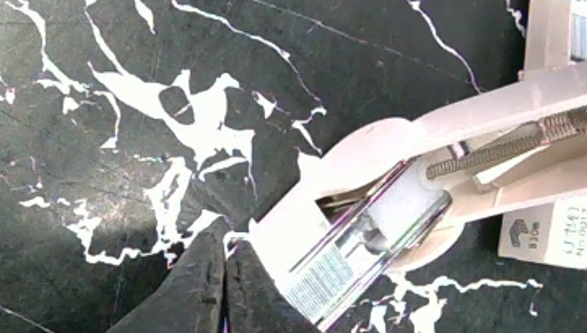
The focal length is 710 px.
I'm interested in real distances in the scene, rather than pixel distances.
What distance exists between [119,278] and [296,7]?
0.08 metres

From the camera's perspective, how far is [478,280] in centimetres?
20.5

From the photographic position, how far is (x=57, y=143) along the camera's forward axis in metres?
0.14

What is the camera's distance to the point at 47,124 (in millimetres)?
137

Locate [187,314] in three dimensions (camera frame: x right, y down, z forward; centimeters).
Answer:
(-1.5, 2.1, 9.9)

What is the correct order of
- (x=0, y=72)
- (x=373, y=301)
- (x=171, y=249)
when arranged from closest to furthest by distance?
(x=0, y=72)
(x=171, y=249)
(x=373, y=301)

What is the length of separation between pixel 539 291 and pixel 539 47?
73 mm

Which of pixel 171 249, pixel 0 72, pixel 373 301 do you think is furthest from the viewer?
pixel 373 301

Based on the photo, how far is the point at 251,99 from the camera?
0.536ft

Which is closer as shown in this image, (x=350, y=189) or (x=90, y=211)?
(x=90, y=211)

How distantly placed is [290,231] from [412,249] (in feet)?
0.10

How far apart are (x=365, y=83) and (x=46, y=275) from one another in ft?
0.30

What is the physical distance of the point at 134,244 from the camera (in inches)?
5.81

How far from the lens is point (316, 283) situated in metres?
0.16

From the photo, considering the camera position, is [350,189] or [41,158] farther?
[350,189]

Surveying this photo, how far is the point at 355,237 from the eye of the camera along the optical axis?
158 millimetres

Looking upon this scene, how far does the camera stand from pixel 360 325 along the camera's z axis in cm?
18.1

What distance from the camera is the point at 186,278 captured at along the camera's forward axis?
0.383 feet

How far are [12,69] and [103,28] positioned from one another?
0.02 meters

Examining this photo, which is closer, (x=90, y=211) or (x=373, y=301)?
(x=90, y=211)

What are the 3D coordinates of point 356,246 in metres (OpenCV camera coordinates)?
(0.014, 0.018, 0.158)

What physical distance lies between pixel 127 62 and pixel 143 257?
0.04 metres

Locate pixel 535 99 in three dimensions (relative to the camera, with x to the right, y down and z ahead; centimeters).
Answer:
(4.5, -1.2, 13.5)
